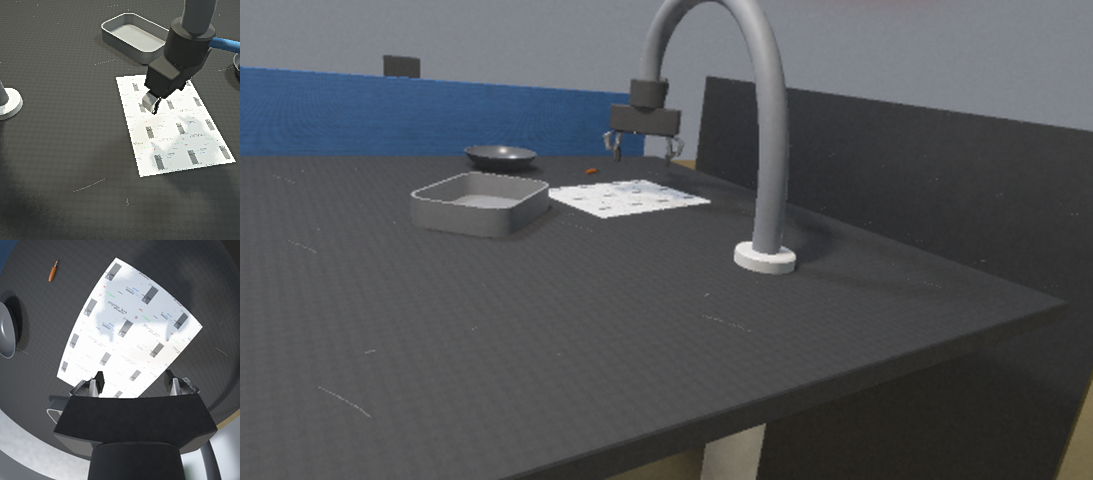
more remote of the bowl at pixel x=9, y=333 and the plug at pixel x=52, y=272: The bowl
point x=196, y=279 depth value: 14.0 cm
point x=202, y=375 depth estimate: 24.2 cm
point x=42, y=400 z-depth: 34.5 cm
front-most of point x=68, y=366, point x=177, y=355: Point x=177, y=355
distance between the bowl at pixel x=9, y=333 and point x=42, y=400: 25.7 cm
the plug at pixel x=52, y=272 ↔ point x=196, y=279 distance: 26.7 cm
